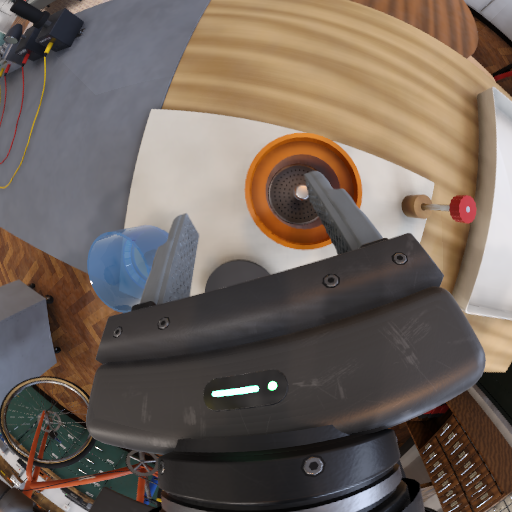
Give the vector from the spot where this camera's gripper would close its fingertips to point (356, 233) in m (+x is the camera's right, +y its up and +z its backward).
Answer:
(0.044, -0.024, 0.063)

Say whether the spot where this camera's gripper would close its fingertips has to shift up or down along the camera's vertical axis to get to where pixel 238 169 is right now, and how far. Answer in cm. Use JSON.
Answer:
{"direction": "up", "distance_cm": 8.1}

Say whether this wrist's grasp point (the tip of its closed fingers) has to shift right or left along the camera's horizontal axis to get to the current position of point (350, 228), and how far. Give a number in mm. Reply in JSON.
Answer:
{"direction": "right", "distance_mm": 43}

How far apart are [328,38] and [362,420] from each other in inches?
17.27

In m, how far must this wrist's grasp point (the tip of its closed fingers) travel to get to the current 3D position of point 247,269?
0.166

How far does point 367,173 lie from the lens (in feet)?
0.922

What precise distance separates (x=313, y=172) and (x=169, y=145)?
0.252 m

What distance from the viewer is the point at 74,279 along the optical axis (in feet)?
4.530

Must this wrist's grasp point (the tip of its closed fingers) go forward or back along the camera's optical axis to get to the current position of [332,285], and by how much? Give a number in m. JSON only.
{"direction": "back", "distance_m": 0.091}

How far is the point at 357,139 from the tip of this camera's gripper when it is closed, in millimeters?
237

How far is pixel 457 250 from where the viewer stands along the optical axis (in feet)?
0.972

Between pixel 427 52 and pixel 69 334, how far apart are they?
250.5 centimetres

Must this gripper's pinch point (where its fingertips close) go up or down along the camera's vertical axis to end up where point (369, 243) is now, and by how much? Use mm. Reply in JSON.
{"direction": "down", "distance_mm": 28}

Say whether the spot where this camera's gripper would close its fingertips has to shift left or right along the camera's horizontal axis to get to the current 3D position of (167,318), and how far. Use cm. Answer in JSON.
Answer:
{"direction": "left", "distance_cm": 2.2}

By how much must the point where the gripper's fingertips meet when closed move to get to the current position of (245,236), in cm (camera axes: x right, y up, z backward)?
(-0.9, -0.7, -16.6)

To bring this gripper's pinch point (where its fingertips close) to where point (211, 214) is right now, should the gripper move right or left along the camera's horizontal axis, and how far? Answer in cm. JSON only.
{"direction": "left", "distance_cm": 5.5}

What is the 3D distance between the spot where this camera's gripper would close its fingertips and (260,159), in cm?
5.5

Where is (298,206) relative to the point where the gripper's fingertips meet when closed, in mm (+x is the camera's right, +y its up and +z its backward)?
(47, 17, -81)

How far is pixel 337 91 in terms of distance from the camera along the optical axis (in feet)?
0.887

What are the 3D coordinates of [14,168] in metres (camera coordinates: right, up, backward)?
(-0.608, 0.220, -0.345)
